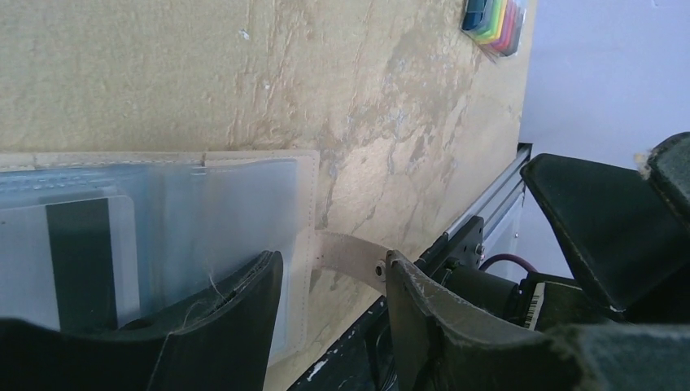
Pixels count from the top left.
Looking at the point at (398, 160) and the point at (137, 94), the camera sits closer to the point at (137, 94).
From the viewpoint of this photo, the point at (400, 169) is 23.5 centimetres away.
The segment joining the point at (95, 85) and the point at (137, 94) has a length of 1.0 centimetres.
